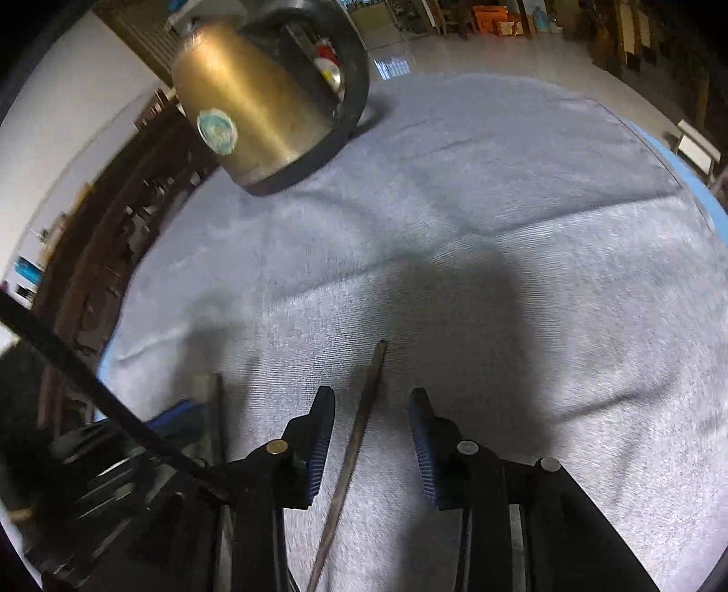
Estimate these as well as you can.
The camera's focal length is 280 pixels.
From the viewpoint of this photo, the spot at (263,438) is 0.16 meters away.
The actual distance between the spot at (269,490) and the spot at (263,438) is close to 0.11 meters.
The distance separating the spot at (506,424) and the spot at (238,451) is roughly 0.17 meters.
